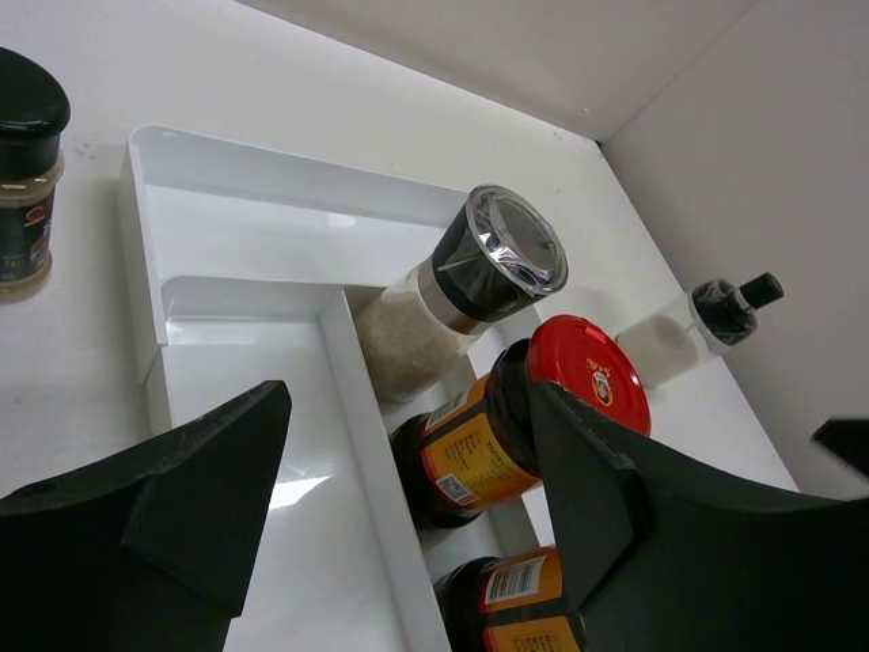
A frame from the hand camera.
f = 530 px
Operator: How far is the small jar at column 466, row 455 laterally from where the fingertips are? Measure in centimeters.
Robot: 2.4 right
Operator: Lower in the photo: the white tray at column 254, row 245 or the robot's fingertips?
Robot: the robot's fingertips
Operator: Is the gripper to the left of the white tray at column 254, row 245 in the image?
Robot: no
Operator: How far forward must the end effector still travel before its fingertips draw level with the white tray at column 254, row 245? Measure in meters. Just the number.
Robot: 0.171
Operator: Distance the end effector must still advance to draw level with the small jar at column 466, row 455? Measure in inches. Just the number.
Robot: 1.1
